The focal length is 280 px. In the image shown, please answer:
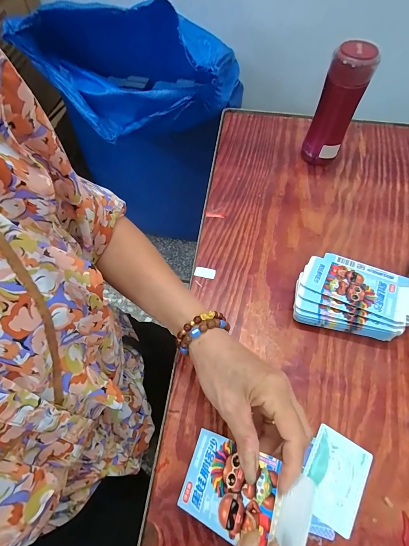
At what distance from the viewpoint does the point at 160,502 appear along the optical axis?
30.9 cm

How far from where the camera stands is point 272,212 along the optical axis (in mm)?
516

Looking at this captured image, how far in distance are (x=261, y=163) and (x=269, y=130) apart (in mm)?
116

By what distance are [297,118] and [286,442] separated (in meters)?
0.665

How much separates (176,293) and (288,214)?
0.301m

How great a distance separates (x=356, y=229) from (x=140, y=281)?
15.24 inches

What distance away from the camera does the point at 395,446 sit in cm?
33.1

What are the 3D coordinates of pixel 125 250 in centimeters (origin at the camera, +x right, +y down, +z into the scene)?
(-9.2, -2.6, 33.1)

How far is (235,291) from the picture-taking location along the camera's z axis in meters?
0.433

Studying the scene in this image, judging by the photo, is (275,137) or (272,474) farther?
(275,137)

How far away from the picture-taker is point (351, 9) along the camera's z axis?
0.429m

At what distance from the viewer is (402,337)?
0.391m

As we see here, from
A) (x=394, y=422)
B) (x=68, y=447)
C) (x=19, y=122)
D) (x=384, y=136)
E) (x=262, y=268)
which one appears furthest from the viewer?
(x=384, y=136)

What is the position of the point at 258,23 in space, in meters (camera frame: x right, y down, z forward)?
(0.116, -0.535, 0.609)

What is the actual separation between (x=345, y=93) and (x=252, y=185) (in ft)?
0.660

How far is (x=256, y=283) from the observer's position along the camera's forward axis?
442 mm

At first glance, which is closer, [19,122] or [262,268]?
[19,122]

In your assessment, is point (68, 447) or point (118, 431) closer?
point (68, 447)

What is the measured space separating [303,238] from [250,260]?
4.06 inches

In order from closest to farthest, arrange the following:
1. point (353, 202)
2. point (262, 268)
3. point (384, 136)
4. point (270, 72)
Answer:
point (262, 268) < point (353, 202) < point (384, 136) < point (270, 72)

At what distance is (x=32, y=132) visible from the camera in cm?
20.3

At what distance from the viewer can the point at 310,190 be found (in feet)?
1.776

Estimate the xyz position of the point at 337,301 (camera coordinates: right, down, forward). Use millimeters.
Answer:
(178, 38, 381)
